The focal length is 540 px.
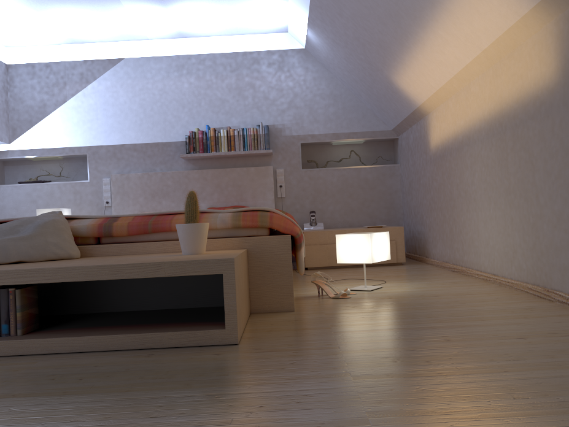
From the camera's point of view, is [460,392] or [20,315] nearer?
[460,392]

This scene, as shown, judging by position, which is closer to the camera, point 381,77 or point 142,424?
point 142,424

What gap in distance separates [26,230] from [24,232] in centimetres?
1

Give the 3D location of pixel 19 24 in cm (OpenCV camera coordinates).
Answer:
(-247, -176, 504)

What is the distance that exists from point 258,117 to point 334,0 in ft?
5.95

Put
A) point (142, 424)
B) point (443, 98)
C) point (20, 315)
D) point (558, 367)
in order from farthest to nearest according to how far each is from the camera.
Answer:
point (443, 98), point (20, 315), point (558, 367), point (142, 424)

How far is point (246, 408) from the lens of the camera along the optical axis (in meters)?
1.26

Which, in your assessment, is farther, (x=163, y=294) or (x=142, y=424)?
(x=163, y=294)

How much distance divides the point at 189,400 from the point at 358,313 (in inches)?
48.6

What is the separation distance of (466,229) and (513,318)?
1.57 m

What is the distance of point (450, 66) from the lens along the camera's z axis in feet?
11.3

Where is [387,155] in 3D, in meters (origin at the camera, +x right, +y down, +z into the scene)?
(1.12, -0.63, 5.90)

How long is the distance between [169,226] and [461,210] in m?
2.08

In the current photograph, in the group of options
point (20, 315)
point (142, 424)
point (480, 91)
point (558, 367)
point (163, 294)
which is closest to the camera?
point (142, 424)

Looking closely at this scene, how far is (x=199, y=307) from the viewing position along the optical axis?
2.47 metres

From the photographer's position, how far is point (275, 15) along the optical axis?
515 centimetres

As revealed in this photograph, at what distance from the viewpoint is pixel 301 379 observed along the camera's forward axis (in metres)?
1.46

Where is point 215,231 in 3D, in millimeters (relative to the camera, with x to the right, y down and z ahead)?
(-344, 90, 2696)

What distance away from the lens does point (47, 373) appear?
1657 millimetres

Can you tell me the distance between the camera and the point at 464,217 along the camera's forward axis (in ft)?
12.1

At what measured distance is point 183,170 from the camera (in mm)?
5506

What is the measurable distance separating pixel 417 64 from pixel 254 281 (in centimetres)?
214

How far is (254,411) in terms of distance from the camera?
1.23 meters
